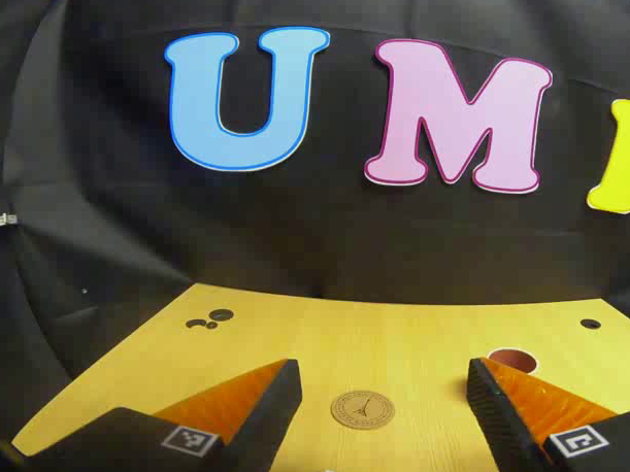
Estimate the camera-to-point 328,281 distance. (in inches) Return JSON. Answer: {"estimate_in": 27.7}
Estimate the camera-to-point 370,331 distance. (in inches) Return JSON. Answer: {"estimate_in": 23.5}
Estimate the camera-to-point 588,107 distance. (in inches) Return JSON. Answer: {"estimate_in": 17.6}
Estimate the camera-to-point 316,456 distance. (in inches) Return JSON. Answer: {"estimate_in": 12.5}
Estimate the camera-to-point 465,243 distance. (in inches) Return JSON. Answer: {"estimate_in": 24.2}
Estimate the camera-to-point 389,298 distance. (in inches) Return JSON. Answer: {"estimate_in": 27.3}
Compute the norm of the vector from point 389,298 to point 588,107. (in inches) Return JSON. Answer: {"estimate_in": 25.2}
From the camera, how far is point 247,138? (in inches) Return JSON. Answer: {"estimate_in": 23.3}
